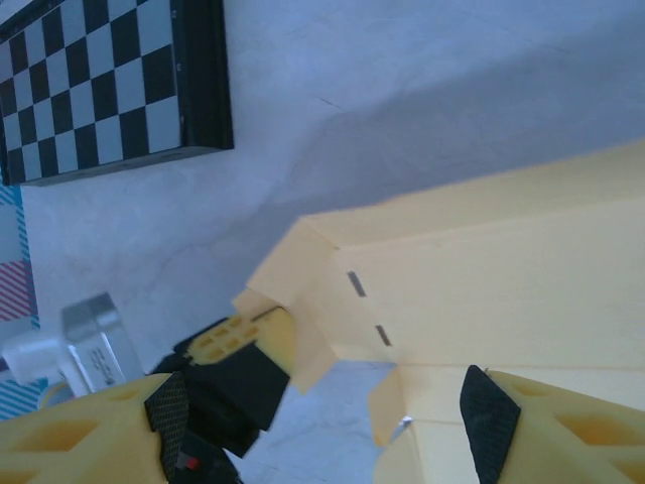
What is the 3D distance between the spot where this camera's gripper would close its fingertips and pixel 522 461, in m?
0.042

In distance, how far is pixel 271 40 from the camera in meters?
0.304

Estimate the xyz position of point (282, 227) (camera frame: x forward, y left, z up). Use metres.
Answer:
(0.315, 0.028, 0.013)

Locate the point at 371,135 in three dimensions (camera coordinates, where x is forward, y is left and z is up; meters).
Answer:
(0.267, -0.036, 0.073)

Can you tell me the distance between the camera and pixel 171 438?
0.282 feet

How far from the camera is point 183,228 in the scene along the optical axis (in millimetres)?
379

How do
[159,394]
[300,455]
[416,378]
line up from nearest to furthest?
[159,394] → [416,378] → [300,455]

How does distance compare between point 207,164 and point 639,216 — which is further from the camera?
point 207,164

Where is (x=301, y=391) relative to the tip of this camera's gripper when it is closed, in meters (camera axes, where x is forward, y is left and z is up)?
(0.186, 0.013, -0.070)

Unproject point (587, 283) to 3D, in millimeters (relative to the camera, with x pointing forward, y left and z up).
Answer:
(199, -136, -20)

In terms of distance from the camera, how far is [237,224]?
34.2 cm

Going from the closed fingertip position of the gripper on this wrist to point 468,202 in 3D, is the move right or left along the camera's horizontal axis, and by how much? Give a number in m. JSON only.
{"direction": "right", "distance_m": 0.065}

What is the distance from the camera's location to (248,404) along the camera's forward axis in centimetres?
22.1

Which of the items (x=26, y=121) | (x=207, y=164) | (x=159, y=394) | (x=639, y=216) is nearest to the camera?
(x=159, y=394)

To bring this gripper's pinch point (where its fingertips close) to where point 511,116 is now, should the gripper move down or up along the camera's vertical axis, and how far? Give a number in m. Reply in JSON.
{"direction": "up", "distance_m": 0.106}

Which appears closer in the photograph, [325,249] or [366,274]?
[325,249]

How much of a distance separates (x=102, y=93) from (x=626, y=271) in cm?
41.6

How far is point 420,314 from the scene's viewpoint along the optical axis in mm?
246

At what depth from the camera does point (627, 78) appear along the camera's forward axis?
193 mm

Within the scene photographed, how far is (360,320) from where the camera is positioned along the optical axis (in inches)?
10.48

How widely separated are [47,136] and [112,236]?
12.5cm

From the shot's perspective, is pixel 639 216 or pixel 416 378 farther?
pixel 416 378

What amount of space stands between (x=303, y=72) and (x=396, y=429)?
26.0 cm

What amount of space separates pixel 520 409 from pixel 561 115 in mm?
194

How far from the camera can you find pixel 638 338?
19.6 cm

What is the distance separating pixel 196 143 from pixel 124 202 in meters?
0.172

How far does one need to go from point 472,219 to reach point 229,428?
0.175 meters
